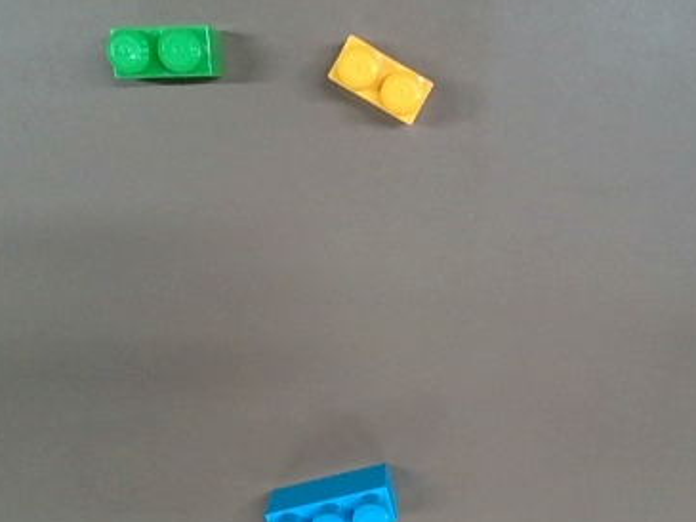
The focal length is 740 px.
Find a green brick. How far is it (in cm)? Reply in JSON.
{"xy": [142, 54], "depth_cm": 45.5}
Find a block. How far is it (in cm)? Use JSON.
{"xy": [378, 79], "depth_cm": 47.6}
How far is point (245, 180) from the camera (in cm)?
52.5
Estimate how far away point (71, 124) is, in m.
0.513
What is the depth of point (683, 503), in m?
0.595
